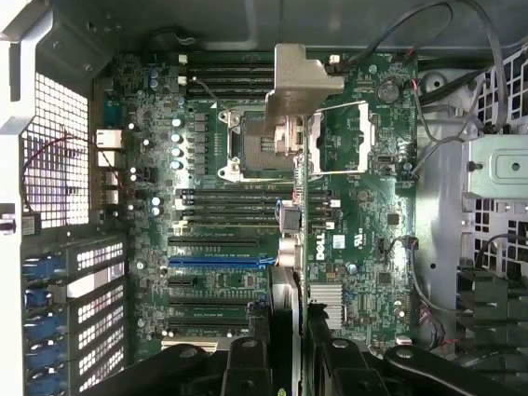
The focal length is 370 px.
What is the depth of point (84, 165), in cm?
32.0
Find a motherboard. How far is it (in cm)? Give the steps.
Location: (217, 202)
Opposite edges: (128, 206), (414, 199)
Span in pixels = √((414 − 128)² + (206 − 199)²) = 286 px
Real span ≈ 28.0 cm
Depth = focal length × real span / span in pixels = 370 × 28.0 / 286 = 36.2 cm
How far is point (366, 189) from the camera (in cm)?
35.9
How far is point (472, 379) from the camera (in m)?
0.088
